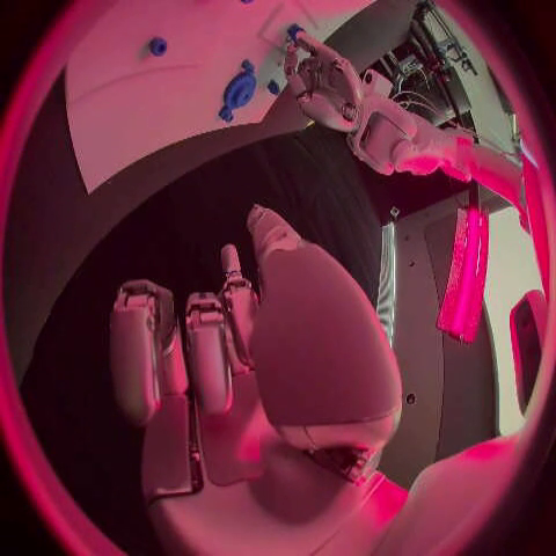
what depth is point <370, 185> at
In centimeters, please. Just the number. 220.2
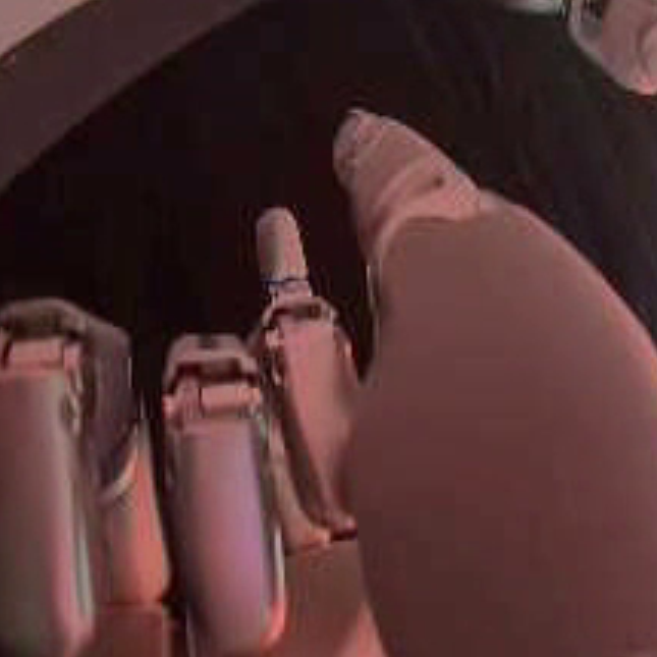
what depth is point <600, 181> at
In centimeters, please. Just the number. 118.2
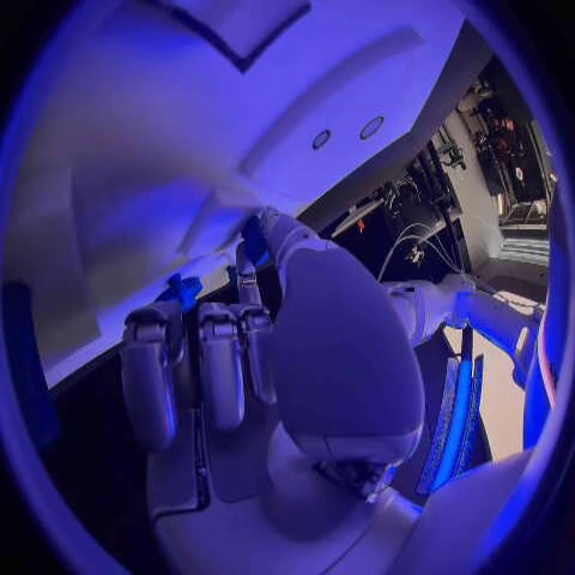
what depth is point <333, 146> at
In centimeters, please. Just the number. 9.5
